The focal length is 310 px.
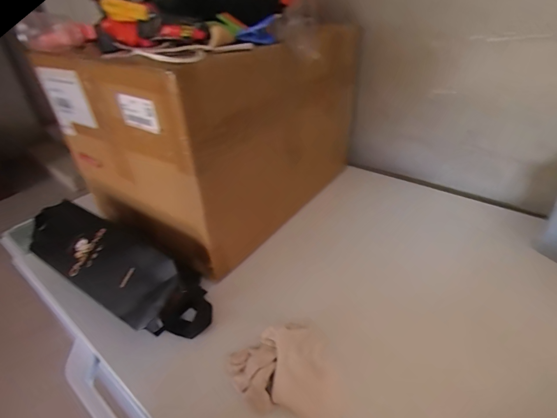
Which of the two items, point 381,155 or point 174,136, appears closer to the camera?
point 174,136

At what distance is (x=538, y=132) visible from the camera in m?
0.64

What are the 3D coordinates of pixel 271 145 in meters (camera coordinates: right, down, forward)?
(-0.014, -0.123, 0.596)

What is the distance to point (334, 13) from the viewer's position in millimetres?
841

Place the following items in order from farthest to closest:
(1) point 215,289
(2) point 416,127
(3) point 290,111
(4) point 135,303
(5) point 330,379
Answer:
(2) point 416,127, (3) point 290,111, (1) point 215,289, (4) point 135,303, (5) point 330,379

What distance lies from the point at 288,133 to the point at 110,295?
16.98 inches

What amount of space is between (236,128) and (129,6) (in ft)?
0.77

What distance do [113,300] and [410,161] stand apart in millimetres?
709

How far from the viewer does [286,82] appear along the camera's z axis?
56.4cm

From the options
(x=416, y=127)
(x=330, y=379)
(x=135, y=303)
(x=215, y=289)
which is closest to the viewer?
(x=330, y=379)

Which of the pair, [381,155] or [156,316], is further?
[381,155]

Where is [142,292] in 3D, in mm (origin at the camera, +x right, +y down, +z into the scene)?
(-204, 125, 465)

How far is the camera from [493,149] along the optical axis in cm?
69.6

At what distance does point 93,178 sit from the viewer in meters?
0.66

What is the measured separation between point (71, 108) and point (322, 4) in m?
0.66

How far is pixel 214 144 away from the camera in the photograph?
1.482 feet

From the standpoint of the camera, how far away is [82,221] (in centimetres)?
56.8

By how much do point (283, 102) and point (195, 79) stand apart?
0.25 m

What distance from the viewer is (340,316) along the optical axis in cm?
54.9

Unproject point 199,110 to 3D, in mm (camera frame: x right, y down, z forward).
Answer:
(-100, -126, 395)

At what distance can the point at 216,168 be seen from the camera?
0.48 meters

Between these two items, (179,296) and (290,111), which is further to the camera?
(290,111)

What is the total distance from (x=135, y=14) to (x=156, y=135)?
0.22m
